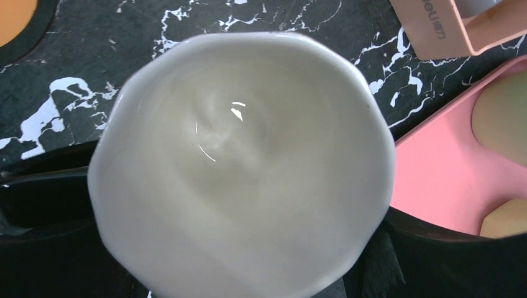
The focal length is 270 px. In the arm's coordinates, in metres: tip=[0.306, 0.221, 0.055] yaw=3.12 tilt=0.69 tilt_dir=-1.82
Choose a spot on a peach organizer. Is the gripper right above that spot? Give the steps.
Peach organizer: pixel (445, 36)
Where the gripper would land: (249, 183)
Gap right in the picture ≈ 0.124 m
Gap up in the picture ≈ 0.084 m
Picture right, in the arm's axes = (cos(yaw), sin(yaw)) = (cos(3.12), sin(3.12)) = (-1.000, 0.022)
Picture up, in the arm's axes = (-sin(yaw), cos(yaw)) = (-0.022, -1.000)
Move = gap right · picture right + gap up · picture up = 0.124 · (-1.000, 0.022) + 0.084 · (-0.022, -1.000) = (-0.126, -0.081) m
Target = tip + move = (0.306, 0.221) + (-0.126, -0.081) = (0.180, 0.140) m
Length of the move = √((-0.126)² + (-0.081)²) = 0.150 m
Lined up (within 0.02 m)? 0.150 ≥ 0.02, so no
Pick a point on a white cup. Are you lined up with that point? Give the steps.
White cup: pixel (240, 216)
Where the gripper would land: (249, 183)
Gap right in the picture ≈ -0.011 m
Gap up in the picture ≈ 0.007 m (measured parallel to the ground, though from here the point appears below the landing spot)
Picture right, in the arm's axes = (cos(yaw), sin(yaw)) = (cos(3.12), sin(3.12)) = (-1.000, 0.022)
Picture up, in the arm's axes = (-sin(yaw), cos(yaw)) = (-0.022, -1.000)
Move = gap right · picture right + gap up · picture up = -0.011 · (-1.000, 0.022) + 0.007 · (-0.022, -1.000) = (0.011, -0.007) m
Target = tip + move = (0.306, 0.221) + (0.011, -0.007) = (0.317, 0.214) m
Length of the move = √(0.011² + (-0.007)²) = 0.013 m
Lined up (within 0.02 m)? 0.013 < 0.02, so yes
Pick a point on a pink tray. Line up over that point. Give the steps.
Pink tray: pixel (456, 180)
Where the gripper would land: (249, 183)
Gap right in the picture ≈ 0.183 m
Gap up in the picture ≈ -0.022 m
Picture right, in the arm's axes = (cos(yaw), sin(yaw)) = (cos(3.12), sin(3.12)) = (-1.000, 0.022)
Picture up, in the arm's axes = (-sin(yaw), cos(yaw)) = (-0.022, -1.000)
Move = gap right · picture right + gap up · picture up = 0.183 · (-1.000, 0.022) + (-0.022) · (-0.022, -1.000) = (-0.183, 0.026) m
Target = tip + move = (0.306, 0.221) + (-0.183, 0.026) = (0.123, 0.247) m
Length of the move = √((-0.183)² + 0.026²) = 0.185 m
Lined up to begin with (within 0.02 m)? 0.185 ≥ 0.02, so no
